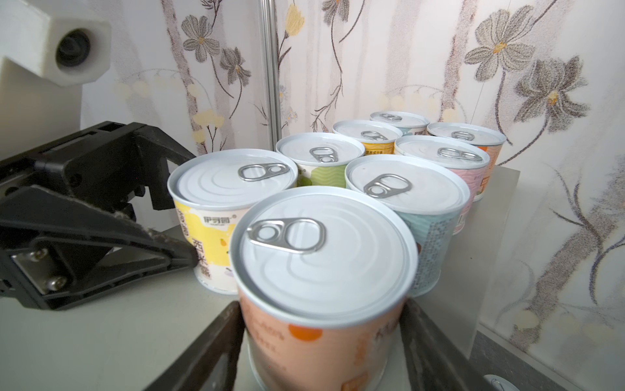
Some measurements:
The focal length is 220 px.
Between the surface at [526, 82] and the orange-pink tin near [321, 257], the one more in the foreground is the orange-pink tin near [321, 257].
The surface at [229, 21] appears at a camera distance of 24.5 inches.
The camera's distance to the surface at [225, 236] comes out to 4.6 inches.
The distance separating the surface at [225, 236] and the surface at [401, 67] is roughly 20.1 inches.
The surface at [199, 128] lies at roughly 25.9 inches from the camera.
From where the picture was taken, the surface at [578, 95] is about 12.8 inches away.
